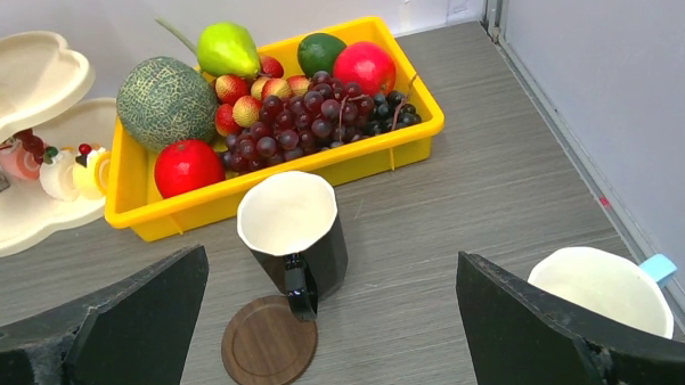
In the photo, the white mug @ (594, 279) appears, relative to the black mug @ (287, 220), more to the right.
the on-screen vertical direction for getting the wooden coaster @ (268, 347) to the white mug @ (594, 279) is up
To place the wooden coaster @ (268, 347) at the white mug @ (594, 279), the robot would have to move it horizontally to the right in the image.
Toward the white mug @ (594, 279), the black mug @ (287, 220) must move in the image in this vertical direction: down.
